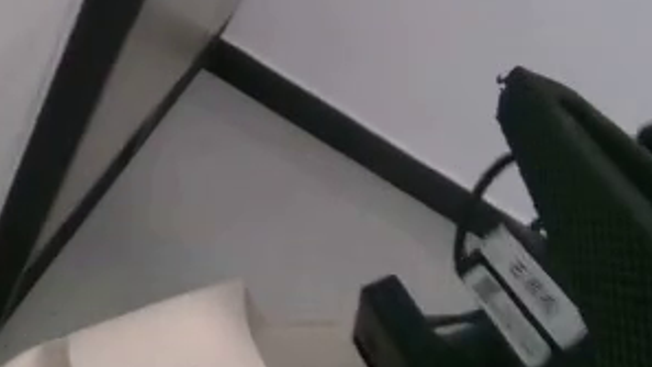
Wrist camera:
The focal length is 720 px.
Point 328,143 lies at roughly 117.9 cm from the camera.
The camera's distance to point 639,14 comes out to 100.9 cm.
The estimated distance from point 639,14 to point 418,58 is 28.3 cm.
Point 418,58 appears at a camera distance of 107.5 cm.
Point 407,161 is at a depth of 117.4 cm.
Measured point to point, point 328,143 and point 407,161 are 12.6 cm apart.
